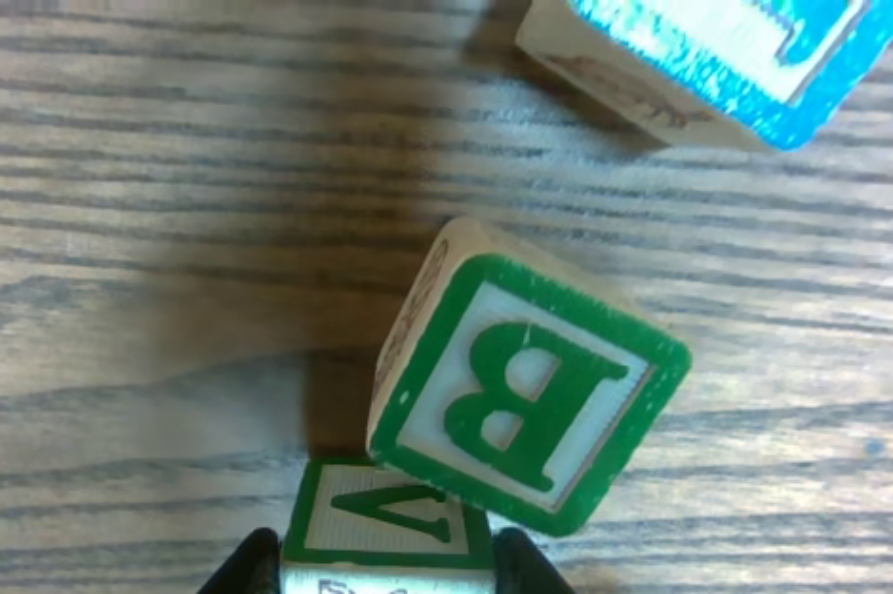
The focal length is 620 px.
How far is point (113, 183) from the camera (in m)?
0.098
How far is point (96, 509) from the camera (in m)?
0.118
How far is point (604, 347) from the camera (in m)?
0.070
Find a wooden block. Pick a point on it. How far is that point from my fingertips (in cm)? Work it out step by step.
Where the fingertips would meet: pixel (371, 563), depth ≈ 9.5 cm
Wooden block: pixel (385, 549), depth ≈ 8.1 cm
Forward = object depth - fingertip depth = 8.1 - 9.5 = -1.4 cm
Right of the fingertips ≈ 0.2 cm
Down from the fingertips ≈ -0.7 cm
Distance = sqrt(forward^2 + right^2 + down^2) = sqrt((-1.4)^2 + 0.2^2 + (-0.7)^2) = 1.6 cm
